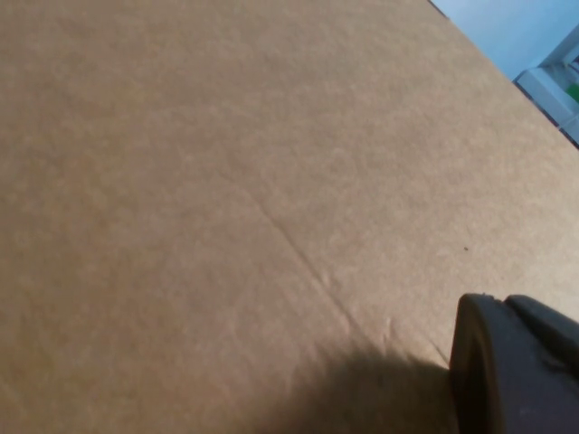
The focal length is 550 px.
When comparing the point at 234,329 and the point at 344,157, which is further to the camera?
the point at 344,157

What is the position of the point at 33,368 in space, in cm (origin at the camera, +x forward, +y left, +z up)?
(9.3, 4.3, -2.5)

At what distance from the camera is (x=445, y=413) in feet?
0.379

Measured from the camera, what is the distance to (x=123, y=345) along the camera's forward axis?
101 mm

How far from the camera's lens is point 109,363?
0.098 metres

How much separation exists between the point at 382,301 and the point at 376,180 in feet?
0.132

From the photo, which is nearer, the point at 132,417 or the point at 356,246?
the point at 132,417

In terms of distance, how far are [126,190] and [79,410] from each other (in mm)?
48

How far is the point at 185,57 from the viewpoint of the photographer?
0.509 feet

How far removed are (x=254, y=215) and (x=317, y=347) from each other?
0.035 meters

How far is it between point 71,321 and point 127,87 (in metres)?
0.065

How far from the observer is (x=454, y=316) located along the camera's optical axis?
135 millimetres

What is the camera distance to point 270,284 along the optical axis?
0.120 m

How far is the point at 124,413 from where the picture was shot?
9.4 cm

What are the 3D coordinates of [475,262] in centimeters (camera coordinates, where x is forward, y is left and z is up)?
(15.2, -5.1, -1.1)

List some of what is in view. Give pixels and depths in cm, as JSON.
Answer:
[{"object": "box", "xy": [225, 199], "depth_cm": 13.0}]

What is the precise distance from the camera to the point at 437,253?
148 mm
